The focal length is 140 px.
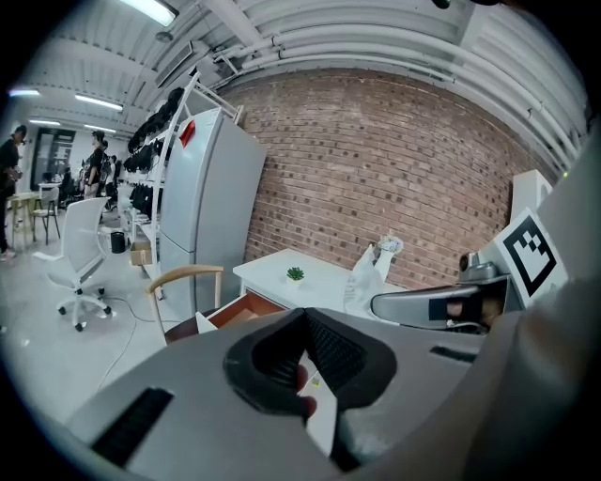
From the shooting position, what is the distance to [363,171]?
0.929 metres

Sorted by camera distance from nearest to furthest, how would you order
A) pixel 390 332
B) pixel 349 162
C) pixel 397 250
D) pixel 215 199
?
pixel 390 332 → pixel 397 250 → pixel 215 199 → pixel 349 162

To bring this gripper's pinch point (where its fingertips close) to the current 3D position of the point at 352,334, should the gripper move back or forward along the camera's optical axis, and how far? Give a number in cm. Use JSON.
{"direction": "back", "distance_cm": 4.3}

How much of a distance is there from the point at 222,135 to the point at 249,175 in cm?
37.0

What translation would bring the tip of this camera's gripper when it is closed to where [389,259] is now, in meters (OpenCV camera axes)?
(0.506, 0.063, 0.650)

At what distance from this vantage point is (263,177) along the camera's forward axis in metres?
1.202

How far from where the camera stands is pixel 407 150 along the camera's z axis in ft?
2.617

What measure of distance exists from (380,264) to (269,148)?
1.303 m

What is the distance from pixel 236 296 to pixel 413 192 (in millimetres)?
1809

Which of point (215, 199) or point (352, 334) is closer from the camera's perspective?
point (352, 334)

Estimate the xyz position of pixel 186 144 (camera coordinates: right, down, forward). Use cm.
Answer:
(-73.9, -61.3, 65.1)

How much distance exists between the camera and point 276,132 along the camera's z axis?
1.117 m

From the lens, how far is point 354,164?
0.944 meters

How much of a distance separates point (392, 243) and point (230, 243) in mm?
1130

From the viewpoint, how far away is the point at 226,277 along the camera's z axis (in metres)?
1.124

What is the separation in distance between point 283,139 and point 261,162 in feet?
1.004

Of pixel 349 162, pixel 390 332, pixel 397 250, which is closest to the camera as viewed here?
pixel 390 332

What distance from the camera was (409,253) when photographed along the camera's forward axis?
88.1 centimetres

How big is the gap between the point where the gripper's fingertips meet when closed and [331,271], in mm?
838

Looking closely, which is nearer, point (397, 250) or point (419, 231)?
point (397, 250)

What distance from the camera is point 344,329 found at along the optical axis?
0.242ft

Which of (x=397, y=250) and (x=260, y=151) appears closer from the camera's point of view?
(x=397, y=250)

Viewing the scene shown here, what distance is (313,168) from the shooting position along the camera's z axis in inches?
41.32

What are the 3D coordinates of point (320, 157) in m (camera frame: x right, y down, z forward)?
(0.145, -0.651, 1.019)

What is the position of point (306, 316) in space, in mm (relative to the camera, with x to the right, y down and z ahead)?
(3, 57, 98)

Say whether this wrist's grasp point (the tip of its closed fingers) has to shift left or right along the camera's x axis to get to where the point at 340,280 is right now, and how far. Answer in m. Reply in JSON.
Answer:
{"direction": "right", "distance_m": 0.219}

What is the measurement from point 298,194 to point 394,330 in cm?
113.0
